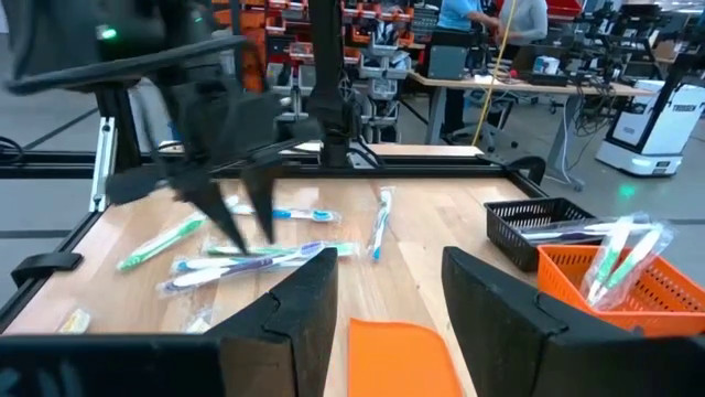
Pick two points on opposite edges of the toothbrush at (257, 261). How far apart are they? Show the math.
True span ≈ 19.1 cm
Edge pixels: (159, 289), (322, 244)
Span in pixels = √((322 − 159)² + (289 − 244)²) = 169 px
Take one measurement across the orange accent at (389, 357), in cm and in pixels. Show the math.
True span ≈ 9.9 cm
Edge pixels: (348, 357), (449, 357)
Span in pixels = 449 − 348 = 101 px
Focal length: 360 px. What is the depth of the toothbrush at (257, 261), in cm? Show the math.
Distance = focal length × true span / span in pixels = 360 × 19.1 / 169 = 40.7 cm
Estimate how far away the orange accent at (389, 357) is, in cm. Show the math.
Distance = focal length × true span / span in pixels = 360 × 9.9 / 101 = 35.3 cm
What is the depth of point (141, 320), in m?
0.356
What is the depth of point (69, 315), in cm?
35.2
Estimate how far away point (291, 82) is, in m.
2.160
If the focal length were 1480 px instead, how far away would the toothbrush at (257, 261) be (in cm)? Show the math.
Distance = focal length × true span / span in pixels = 1480 × 19.1 / 169 = 167.3 cm
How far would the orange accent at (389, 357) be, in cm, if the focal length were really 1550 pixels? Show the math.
Distance = focal length × true span / span in pixels = 1550 × 9.9 / 101 = 151.9 cm
